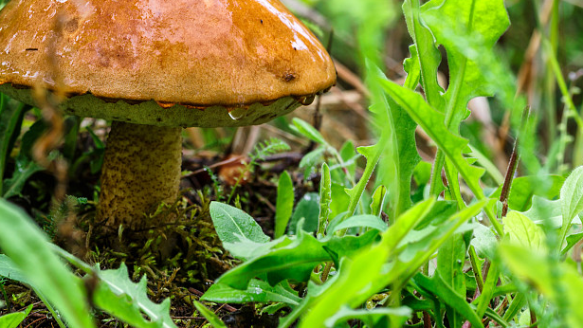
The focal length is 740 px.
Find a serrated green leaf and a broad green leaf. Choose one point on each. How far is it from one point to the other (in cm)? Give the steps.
Serrated green leaf: pixel (395, 149), depth ≈ 17.1 cm
Broad green leaf: pixel (294, 259), depth ≈ 16.1 cm
Gap in the image plane ≈ 3.4 cm
Depth gap = 17.1 − 16.1 = 1.0 cm
Straight-line distance = √(gap in the image plane² + depth gap²) = √(3.4² + 1.0²) = 3.5 cm
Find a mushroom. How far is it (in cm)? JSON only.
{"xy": [152, 56], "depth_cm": 17.4}
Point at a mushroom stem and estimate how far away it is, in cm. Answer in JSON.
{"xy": [138, 173], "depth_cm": 21.6}
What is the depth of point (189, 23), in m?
0.181
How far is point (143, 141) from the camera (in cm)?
21.5
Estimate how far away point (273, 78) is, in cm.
18.2
